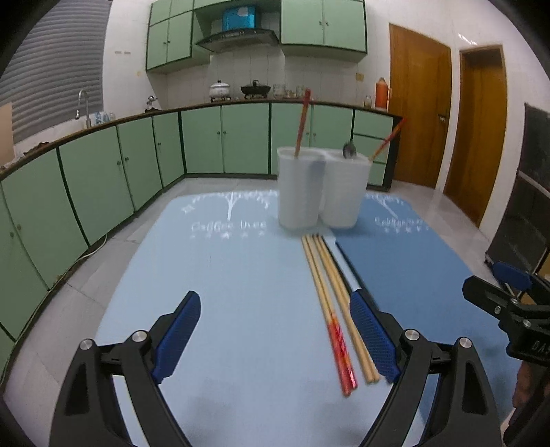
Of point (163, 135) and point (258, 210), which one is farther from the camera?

point (163, 135)

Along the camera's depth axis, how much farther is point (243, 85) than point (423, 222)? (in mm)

1551

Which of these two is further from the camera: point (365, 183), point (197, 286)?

point (365, 183)

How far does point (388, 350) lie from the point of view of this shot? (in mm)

62

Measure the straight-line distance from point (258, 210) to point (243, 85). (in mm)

2259

